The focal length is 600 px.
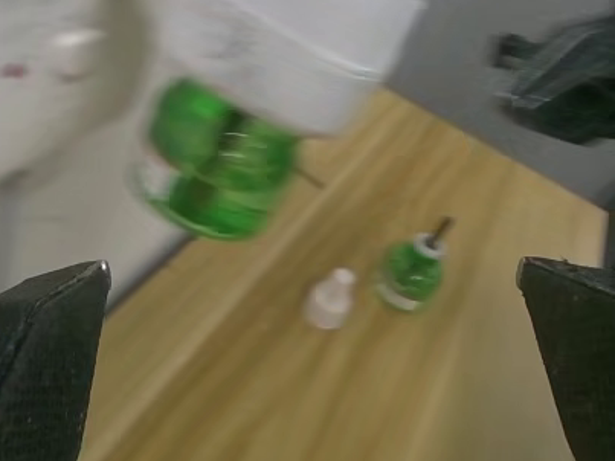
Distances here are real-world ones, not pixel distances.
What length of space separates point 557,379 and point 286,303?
0.31m

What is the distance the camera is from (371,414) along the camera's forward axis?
1.176 feet

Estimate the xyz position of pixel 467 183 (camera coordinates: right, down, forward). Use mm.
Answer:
(151, -45, 585)

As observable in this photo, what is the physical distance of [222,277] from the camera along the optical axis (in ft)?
1.29

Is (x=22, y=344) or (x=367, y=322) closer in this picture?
(x=22, y=344)

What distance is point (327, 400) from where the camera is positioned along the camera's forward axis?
35.4 centimetres

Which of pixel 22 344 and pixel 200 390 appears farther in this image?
pixel 200 390

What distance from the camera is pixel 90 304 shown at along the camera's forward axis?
0.298 feet

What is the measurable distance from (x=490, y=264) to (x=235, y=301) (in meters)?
0.23

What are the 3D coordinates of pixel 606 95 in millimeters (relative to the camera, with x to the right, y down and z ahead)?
(77, -35, 160)

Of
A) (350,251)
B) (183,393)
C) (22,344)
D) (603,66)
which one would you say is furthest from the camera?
(350,251)

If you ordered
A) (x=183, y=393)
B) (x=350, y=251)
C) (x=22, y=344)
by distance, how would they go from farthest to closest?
(x=350, y=251) → (x=183, y=393) → (x=22, y=344)

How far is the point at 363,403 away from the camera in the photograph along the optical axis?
1.188ft

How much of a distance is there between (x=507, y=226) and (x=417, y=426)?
0.840ft

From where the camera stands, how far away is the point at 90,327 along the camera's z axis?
0.09m

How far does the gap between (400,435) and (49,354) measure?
31.3 centimetres

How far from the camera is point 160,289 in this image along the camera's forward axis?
368 mm

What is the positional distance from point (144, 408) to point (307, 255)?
0.17m

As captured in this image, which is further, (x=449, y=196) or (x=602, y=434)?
(x=449, y=196)

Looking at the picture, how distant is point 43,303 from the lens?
7.4 centimetres

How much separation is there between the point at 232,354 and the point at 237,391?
0.03 m

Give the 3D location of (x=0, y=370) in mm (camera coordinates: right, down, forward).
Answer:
(-34, 15, 64)

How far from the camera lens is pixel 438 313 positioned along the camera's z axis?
0.44 metres
